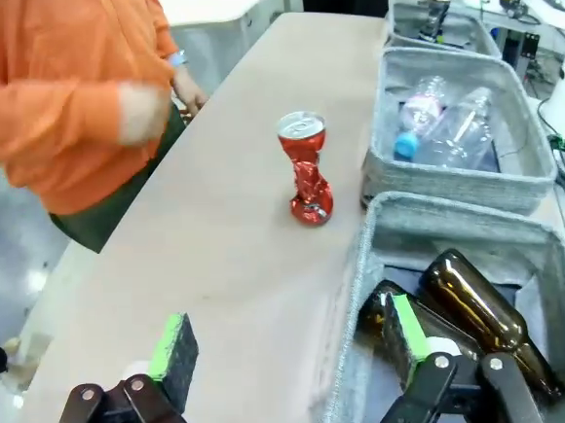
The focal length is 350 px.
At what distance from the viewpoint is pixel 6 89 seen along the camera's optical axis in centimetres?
30.5

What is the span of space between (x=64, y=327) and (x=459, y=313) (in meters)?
0.431

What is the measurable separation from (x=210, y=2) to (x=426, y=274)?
49.10 inches

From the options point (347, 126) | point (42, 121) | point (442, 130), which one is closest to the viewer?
point (42, 121)

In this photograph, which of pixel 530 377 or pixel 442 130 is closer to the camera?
pixel 530 377

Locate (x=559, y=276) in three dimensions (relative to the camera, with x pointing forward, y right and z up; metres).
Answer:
(0.278, 0.284, -0.064)

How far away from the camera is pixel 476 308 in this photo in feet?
0.923

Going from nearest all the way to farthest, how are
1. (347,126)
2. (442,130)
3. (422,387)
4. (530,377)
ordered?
1. (422,387)
2. (530,377)
3. (442,130)
4. (347,126)

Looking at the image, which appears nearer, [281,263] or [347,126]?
[281,263]

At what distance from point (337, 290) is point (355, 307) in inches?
4.09

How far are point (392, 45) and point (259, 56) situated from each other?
0.302 m

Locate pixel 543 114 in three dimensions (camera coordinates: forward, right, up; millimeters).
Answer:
(723, 684, 259)

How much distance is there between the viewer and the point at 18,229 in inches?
65.83

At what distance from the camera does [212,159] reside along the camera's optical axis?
51.7cm

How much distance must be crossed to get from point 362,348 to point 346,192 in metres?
0.210

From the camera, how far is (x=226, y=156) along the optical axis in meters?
0.519

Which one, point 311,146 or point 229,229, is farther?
point 229,229

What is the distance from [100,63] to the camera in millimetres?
417

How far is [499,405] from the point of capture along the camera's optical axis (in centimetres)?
7.1

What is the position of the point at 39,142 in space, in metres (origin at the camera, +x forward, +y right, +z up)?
(0.353, -0.294, 0.086)

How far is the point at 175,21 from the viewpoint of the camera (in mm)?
1030

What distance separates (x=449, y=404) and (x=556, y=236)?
1.015ft

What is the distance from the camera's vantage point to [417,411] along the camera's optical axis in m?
0.074
